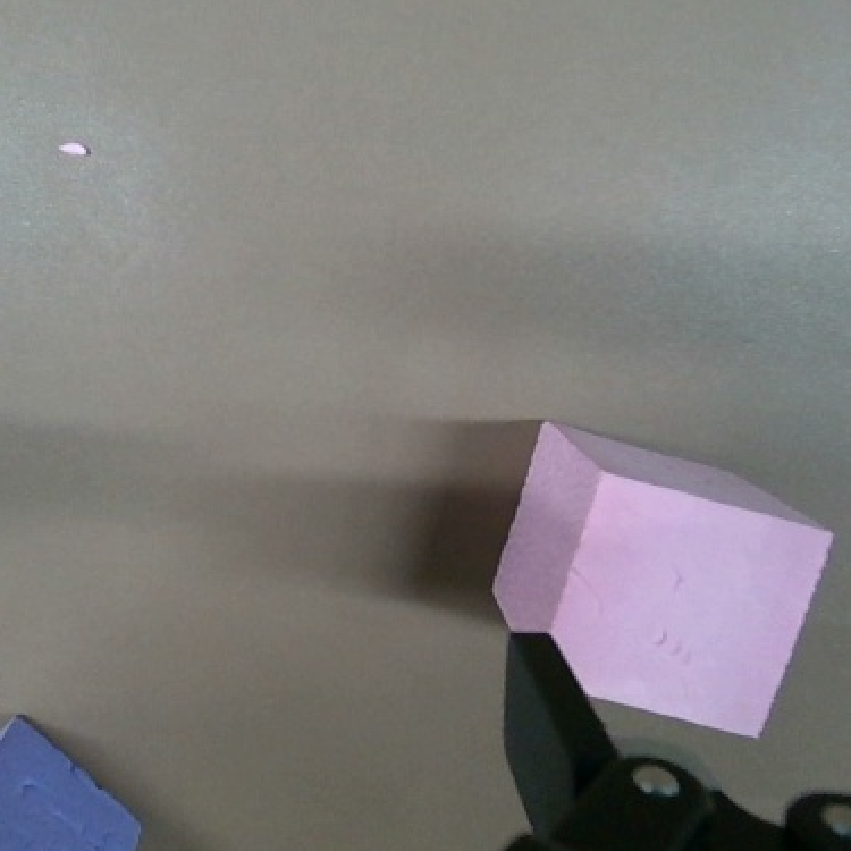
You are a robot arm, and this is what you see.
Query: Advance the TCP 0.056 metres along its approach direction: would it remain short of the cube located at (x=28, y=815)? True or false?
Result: true
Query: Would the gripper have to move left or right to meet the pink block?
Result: right
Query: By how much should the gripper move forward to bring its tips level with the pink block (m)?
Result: roughly 0.062 metres
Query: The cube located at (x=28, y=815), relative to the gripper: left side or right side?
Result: left
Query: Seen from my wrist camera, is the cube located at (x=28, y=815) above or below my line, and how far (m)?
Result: 0.089 metres down
